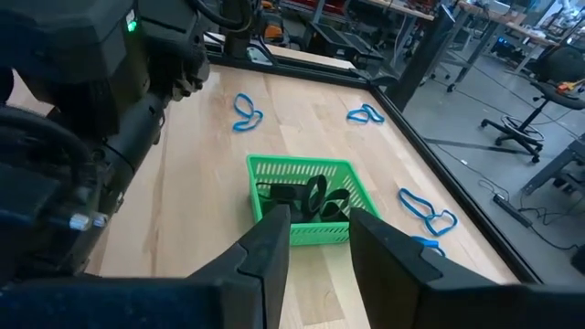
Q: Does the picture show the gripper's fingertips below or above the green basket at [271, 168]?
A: below
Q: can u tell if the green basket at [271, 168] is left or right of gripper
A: left
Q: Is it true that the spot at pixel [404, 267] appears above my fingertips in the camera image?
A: no
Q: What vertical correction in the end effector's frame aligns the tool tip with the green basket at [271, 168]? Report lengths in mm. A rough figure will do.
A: down: 85
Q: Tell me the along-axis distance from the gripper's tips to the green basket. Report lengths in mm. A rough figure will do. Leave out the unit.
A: 269
